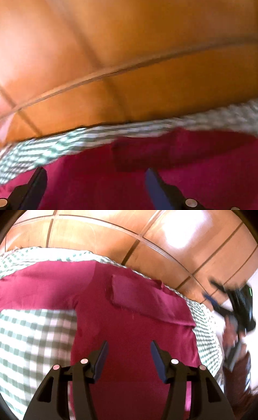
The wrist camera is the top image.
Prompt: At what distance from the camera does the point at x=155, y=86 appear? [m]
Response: I'd estimate 0.382 m.

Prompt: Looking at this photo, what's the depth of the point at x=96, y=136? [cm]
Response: 42.9 cm or so.

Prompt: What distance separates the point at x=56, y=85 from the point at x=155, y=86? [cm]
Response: That's roughly 26.5 cm.

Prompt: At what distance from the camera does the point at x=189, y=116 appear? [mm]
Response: The camera is 374 mm from the point at x=189, y=116.

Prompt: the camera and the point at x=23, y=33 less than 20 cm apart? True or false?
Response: false

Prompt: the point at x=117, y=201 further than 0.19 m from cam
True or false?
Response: true

